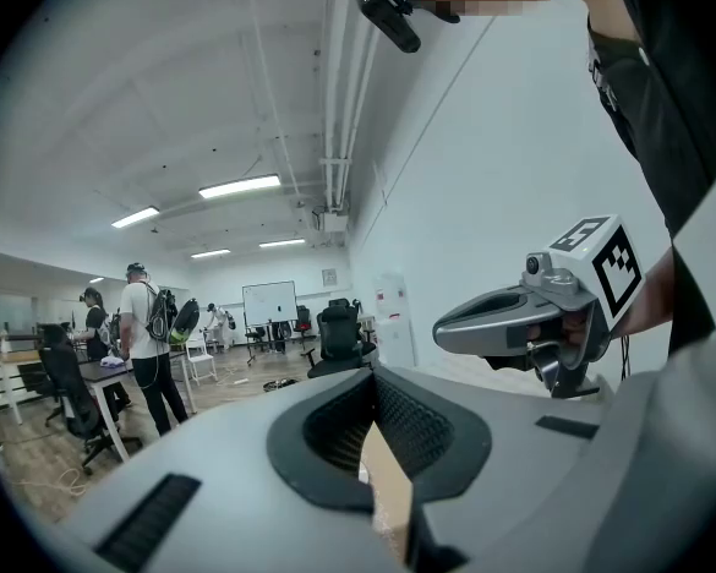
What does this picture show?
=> A wide-angle view from a gripper shows a bright white room with people, desks and office chairs, and another handheld gripper with a black-and-white marker on the right.
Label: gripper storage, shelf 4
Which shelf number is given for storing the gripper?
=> Shelf 4
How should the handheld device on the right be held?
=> Hold it by its grip and keep the camera and the printed marker uncovered.
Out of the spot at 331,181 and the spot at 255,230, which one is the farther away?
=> spot at 255,230
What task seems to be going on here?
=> Using handheld grippers, perhaps to record demonstrations
